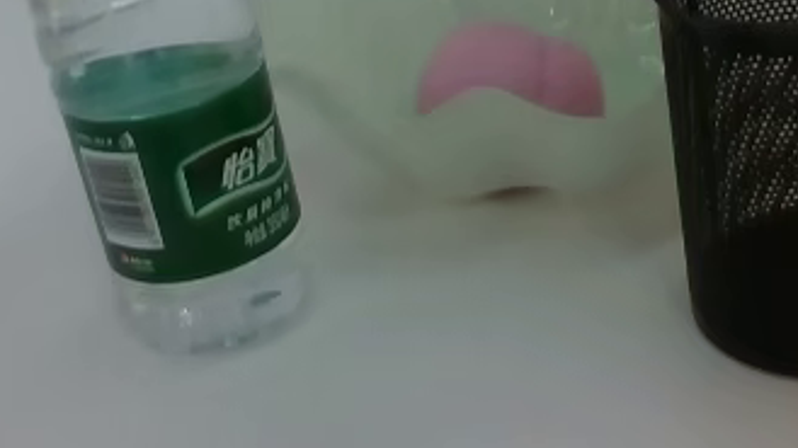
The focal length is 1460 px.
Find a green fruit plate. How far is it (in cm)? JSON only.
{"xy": [367, 3], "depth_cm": 58.8}
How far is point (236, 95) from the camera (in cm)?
41.6
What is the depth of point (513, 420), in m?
0.391
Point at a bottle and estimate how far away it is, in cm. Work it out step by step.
Position in the image: (171, 122)
Edges: (50, 72), (256, 16)
Size in pixels = sqrt((256 - 50)**2 + (72 - 16)**2) = 213 px
Actual size ~ 5.8 cm
Depth = focal length * actual size / size in pixels = 1460 * 5.8 / 213 = 39.8 cm
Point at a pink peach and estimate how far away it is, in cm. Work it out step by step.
Position in the image: (510, 76)
Edges: (426, 66), (596, 71)
Size in pixels = sqrt((596 - 426)**2 + (71 - 66)**2) = 170 px
Actual size ~ 5.7 cm
Depth = focal length * actual size / size in pixels = 1460 * 5.7 / 170 = 49.0 cm
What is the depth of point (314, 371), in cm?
42.4
